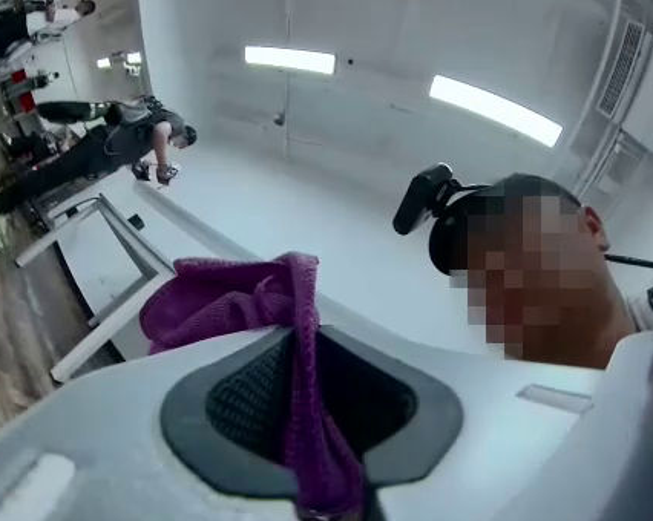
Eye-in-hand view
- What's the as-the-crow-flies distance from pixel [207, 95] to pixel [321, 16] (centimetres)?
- 227.9 cm.
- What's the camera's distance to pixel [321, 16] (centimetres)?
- 175.7 cm.
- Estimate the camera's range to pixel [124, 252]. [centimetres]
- 197.0 cm.
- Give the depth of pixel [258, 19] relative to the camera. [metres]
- 1.906 m.
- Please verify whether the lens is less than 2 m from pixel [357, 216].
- Nope.
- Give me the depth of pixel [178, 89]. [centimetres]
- 241.9 cm.
